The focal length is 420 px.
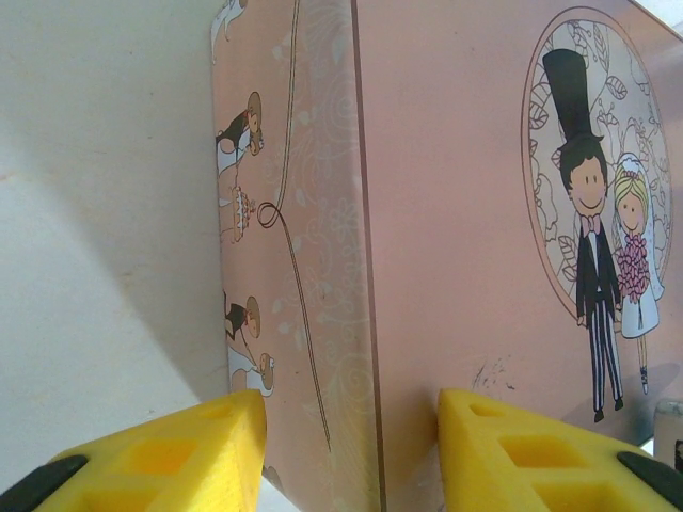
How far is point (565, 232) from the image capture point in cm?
13.0

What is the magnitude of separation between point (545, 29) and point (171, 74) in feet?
0.41

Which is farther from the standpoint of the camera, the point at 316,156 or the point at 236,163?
the point at 236,163

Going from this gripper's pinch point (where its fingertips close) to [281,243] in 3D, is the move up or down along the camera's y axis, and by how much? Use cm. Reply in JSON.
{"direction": "up", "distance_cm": 3.8}

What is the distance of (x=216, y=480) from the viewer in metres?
0.06

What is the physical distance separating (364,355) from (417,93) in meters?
0.06

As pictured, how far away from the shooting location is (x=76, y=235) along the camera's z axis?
12.6 centimetres

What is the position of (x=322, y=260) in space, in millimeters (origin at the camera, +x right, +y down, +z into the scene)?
(-4, 1, 92)

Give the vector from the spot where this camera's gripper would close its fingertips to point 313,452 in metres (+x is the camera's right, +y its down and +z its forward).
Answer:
(-0.008, 0.012, 0.006)

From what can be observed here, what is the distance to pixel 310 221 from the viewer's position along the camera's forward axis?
0.10 meters

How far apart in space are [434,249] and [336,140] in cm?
3.3

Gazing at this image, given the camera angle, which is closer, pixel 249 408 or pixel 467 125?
pixel 249 408

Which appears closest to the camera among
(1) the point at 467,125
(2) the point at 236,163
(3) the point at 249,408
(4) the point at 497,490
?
(4) the point at 497,490

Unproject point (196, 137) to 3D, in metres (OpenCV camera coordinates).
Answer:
(-0.052, -0.042, 0.149)

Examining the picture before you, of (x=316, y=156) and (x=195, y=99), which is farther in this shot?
(x=195, y=99)

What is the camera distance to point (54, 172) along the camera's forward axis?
124 mm

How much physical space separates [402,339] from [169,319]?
0.290ft

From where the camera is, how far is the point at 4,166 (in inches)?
4.61

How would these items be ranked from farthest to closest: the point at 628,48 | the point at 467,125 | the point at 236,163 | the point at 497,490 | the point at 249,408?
the point at 628,48 > the point at 236,163 > the point at 467,125 > the point at 249,408 > the point at 497,490

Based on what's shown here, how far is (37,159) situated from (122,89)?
0.113ft

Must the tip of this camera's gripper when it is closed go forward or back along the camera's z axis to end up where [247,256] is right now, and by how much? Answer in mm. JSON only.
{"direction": "forward", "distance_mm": 34}

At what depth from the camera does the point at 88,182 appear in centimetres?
12.9

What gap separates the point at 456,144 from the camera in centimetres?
10.3

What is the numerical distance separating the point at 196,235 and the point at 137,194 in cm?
2.3

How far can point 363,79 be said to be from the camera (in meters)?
0.09

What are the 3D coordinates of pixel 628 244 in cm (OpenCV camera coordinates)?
(10.8, -0.4, 15.7)

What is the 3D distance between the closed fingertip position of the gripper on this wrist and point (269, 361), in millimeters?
33
